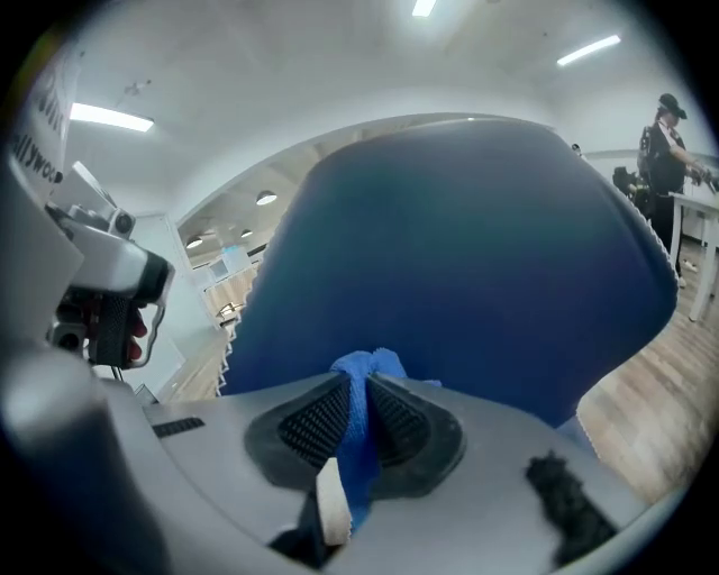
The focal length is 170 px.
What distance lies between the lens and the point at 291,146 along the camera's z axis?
1827 mm

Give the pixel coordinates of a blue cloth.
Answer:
(363, 373)

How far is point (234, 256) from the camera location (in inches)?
63.30

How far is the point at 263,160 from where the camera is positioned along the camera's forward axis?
1854 millimetres
